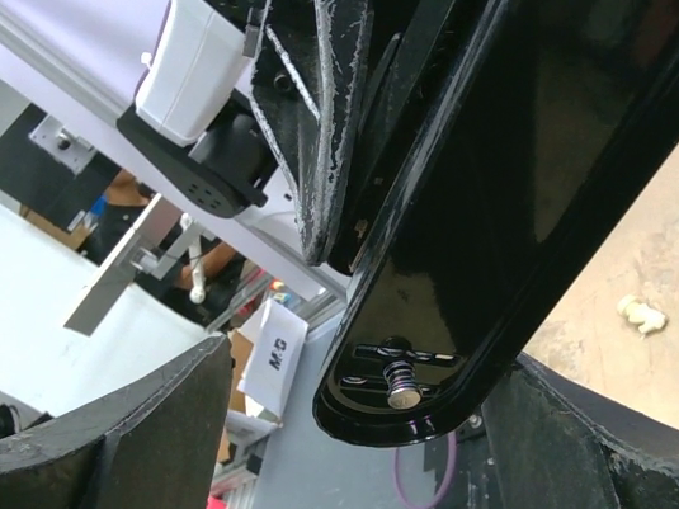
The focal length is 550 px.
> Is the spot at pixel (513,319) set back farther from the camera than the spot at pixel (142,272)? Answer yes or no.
No.
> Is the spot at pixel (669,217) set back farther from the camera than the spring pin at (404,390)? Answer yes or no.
Yes.
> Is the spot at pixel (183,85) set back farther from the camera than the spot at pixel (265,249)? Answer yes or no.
No.
